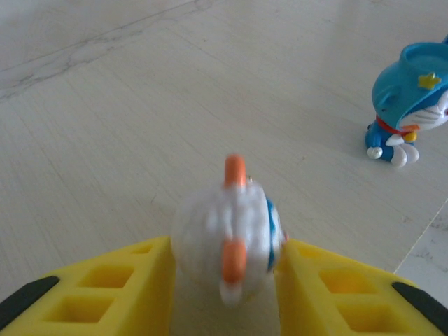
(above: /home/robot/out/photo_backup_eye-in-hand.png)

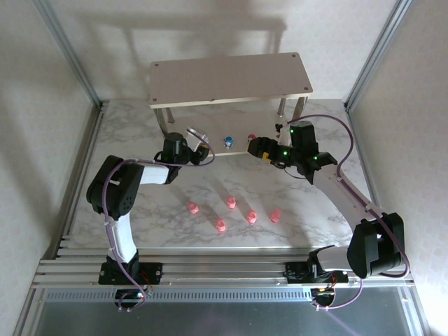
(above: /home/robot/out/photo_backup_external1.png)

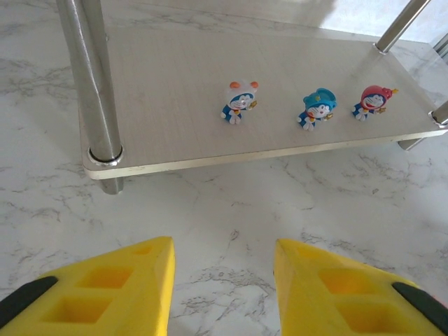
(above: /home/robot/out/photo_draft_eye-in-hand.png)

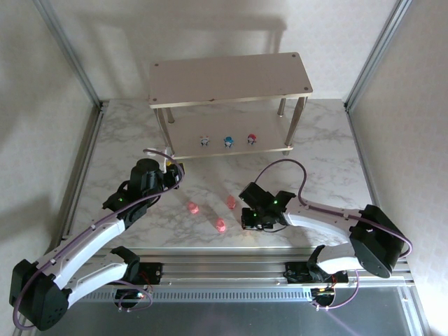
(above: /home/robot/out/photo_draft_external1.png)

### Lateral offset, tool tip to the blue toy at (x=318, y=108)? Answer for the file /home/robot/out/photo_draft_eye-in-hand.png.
9.8cm to the right

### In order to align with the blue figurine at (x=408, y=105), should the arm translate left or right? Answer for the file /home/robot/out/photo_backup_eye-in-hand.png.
right

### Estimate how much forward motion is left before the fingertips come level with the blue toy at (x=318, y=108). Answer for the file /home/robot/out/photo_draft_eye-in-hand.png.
about 22.0cm

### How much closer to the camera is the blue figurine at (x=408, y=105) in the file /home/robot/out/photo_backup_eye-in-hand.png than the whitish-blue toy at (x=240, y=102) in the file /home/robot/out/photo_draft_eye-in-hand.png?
17.4cm

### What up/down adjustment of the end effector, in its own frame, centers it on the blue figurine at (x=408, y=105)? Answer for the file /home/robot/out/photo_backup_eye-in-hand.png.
4.4cm up

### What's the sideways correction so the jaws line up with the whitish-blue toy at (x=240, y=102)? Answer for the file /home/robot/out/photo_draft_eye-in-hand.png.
1.3cm to the right

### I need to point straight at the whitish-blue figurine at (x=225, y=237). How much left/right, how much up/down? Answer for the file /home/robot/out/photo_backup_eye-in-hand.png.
0.0cm to the left, then 2.5cm up

